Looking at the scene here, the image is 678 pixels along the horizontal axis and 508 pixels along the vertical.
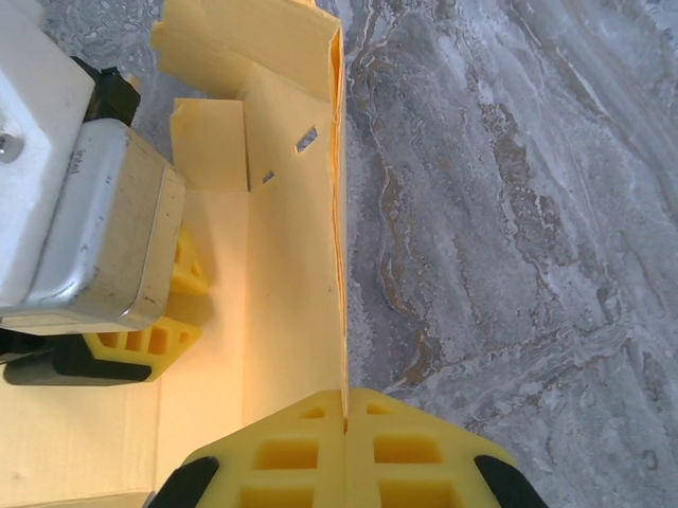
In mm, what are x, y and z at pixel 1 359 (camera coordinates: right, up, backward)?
(-103, -32, -125)

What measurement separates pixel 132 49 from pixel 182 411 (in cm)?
18.6

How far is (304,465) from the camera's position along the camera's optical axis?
7.3 centimetres

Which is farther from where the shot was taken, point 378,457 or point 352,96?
point 352,96

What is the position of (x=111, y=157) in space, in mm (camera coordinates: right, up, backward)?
(-46, 19, -82)

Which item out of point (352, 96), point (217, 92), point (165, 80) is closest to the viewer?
point (217, 92)

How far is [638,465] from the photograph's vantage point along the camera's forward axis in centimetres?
26.7

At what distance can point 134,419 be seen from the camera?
0.17m

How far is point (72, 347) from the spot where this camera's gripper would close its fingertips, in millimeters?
93

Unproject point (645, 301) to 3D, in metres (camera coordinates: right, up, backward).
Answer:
(0.218, -0.033, -0.292)

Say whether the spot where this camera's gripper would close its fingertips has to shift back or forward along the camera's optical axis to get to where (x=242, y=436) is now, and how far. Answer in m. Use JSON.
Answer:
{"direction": "back", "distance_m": 0.022}

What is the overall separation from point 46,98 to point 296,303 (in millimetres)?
92

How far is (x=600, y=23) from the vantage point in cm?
32.5

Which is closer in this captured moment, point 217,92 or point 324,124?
point 324,124

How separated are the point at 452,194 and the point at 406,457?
0.686 feet

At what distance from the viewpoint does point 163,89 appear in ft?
0.71

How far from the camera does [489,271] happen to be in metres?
0.26

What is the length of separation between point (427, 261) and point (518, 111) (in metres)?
0.13

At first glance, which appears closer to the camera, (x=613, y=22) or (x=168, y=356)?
(x=168, y=356)

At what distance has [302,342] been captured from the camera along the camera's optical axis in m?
0.14

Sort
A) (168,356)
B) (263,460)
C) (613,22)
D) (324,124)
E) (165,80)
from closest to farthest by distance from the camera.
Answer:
(263,460) < (324,124) < (168,356) < (165,80) < (613,22)

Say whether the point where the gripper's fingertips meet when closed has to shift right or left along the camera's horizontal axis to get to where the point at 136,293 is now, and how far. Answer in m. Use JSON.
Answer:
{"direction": "left", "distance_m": 0.046}

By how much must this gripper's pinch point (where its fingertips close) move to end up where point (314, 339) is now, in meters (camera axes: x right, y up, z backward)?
(-0.009, 0.009, -0.037)

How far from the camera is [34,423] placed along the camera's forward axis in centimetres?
16.3

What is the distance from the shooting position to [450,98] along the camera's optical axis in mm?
271

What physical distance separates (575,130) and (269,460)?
31.8cm

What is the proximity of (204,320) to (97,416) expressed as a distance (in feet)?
0.19
